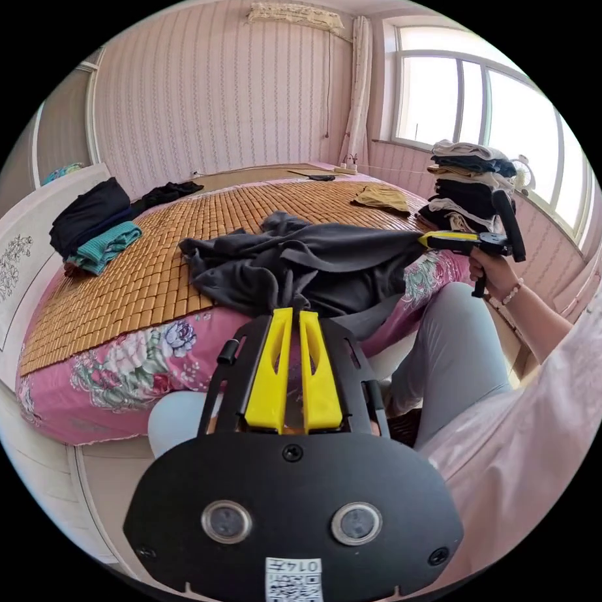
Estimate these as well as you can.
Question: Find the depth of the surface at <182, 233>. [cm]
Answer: 47.2 centimetres

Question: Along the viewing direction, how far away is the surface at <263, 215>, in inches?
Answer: 21.7 inches

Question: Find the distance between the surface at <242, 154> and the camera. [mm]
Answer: 1461 millimetres

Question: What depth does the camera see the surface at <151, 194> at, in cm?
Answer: 77.7 centimetres

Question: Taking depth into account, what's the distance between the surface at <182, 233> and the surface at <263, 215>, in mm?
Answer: 262 millimetres

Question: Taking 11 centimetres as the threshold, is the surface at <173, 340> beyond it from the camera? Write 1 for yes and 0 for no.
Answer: 1

